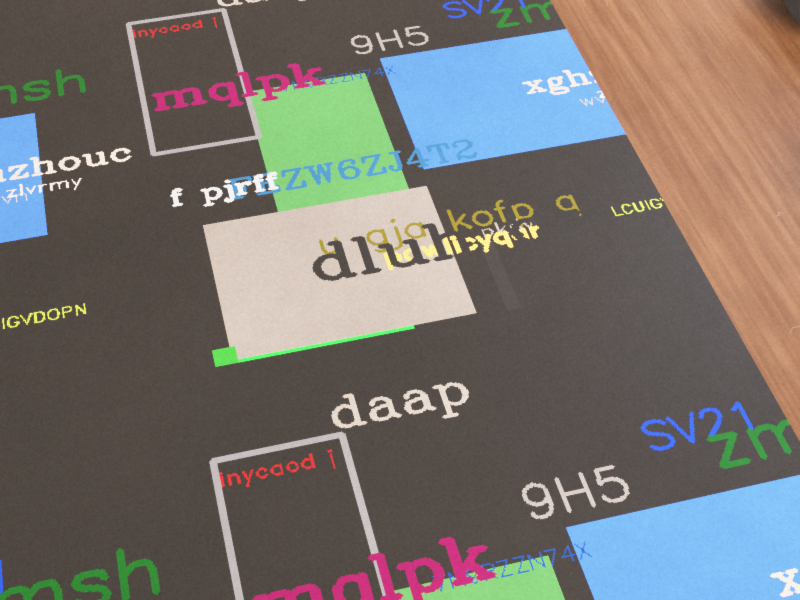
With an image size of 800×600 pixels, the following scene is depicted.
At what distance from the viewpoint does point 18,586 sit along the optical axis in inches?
8.93

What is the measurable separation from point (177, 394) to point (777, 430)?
116 mm

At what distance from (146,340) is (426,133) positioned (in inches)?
3.39

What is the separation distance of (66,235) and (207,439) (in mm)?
66

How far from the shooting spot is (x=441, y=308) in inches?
10.63

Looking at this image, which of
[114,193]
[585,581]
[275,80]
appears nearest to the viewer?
[585,581]

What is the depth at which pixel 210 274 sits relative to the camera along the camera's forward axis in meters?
0.28

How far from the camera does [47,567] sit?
0.23m

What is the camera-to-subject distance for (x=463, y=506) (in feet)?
0.78

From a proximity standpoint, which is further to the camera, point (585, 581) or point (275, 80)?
point (275, 80)

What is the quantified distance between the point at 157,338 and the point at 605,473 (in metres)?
0.09

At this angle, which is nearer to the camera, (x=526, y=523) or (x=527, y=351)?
(x=526, y=523)

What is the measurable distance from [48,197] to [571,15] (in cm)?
17.8

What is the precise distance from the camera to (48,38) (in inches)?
13.06

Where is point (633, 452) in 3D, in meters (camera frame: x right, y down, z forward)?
(0.044, 0.029, 0.246)

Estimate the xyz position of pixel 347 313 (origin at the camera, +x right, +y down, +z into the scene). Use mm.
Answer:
(-11, 3, 269)

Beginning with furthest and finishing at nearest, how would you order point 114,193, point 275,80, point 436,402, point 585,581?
1. point 275,80
2. point 114,193
3. point 436,402
4. point 585,581

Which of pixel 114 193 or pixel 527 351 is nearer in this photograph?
pixel 527 351

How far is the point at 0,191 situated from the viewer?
29.4 centimetres

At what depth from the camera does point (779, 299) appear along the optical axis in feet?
1.04

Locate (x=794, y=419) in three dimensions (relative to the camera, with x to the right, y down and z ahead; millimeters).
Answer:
(89, 27, 293)

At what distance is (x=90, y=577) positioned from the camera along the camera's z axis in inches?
8.97

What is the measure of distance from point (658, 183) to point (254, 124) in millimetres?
110
